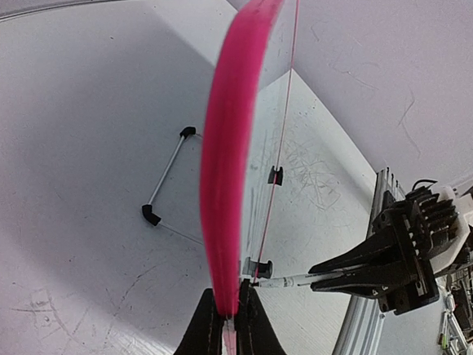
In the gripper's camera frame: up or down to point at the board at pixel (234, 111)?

up

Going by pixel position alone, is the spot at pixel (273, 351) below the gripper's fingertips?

yes

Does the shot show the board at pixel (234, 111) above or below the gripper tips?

above

